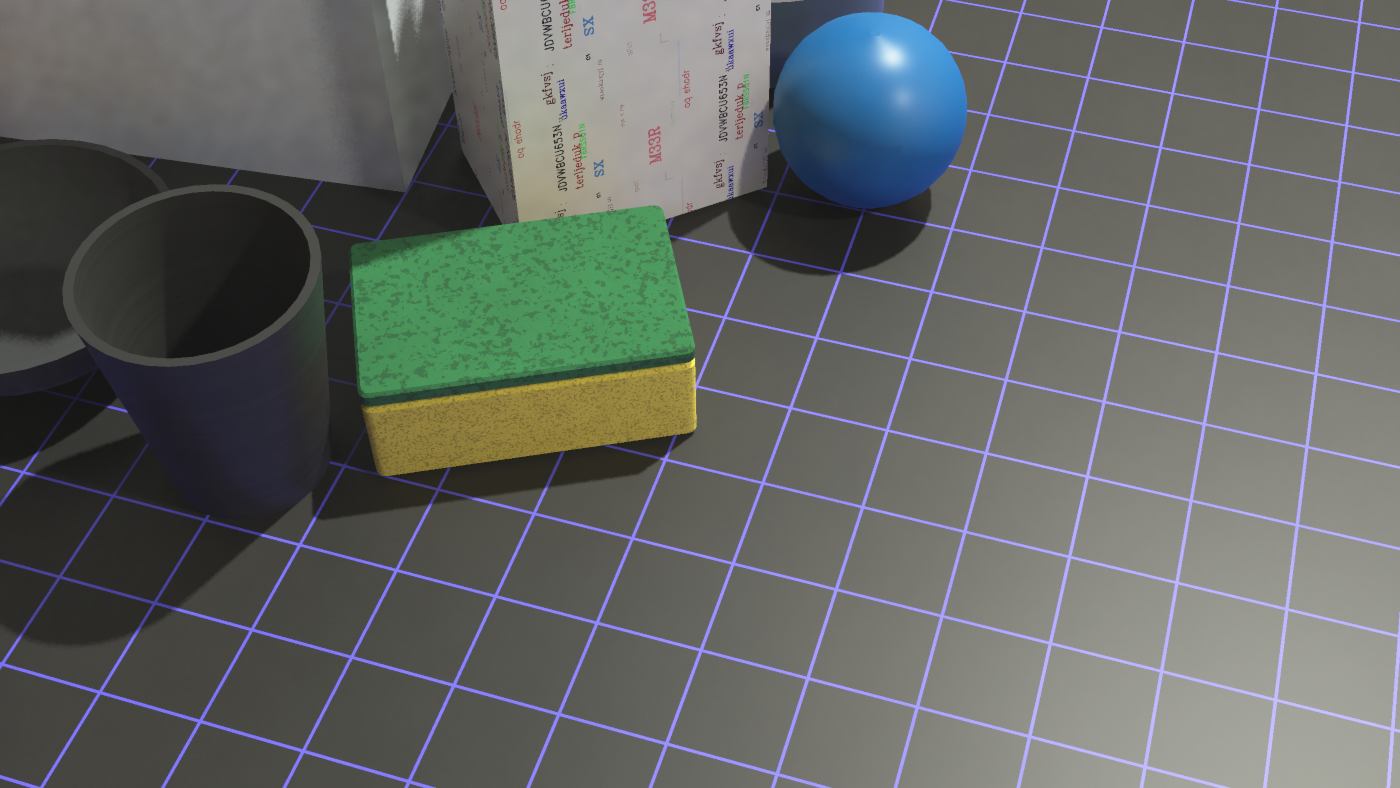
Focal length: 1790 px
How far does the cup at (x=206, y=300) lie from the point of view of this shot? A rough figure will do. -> roughly 55 centimetres
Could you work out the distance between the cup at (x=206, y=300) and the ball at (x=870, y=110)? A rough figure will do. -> roughly 22 centimetres
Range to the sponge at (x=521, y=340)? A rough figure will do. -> roughly 55 centimetres
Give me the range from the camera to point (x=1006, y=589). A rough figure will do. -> roughly 53 centimetres
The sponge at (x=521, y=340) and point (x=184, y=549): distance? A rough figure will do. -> roughly 12 centimetres
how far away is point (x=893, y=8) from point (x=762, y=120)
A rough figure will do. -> roughly 12 centimetres
